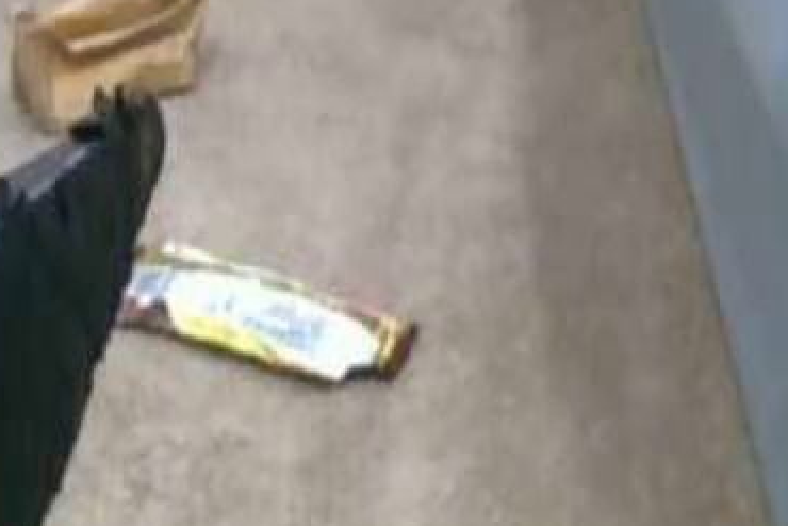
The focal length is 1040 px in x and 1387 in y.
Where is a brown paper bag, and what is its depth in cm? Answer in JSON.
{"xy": [128, 30], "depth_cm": 89.8}
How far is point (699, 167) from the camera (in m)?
0.805
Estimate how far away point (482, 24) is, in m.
1.069
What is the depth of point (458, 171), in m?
0.868
